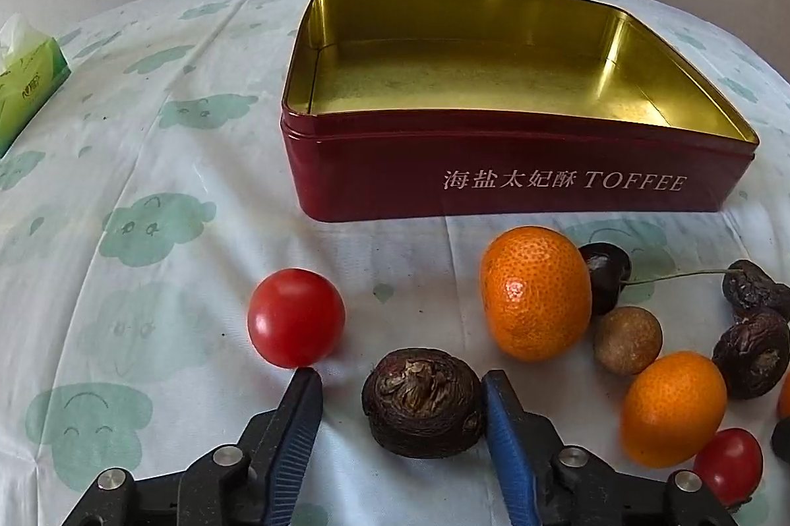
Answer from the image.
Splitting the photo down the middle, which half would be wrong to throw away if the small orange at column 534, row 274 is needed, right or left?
Right.
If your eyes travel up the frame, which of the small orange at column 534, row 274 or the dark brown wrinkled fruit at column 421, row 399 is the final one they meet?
The small orange.
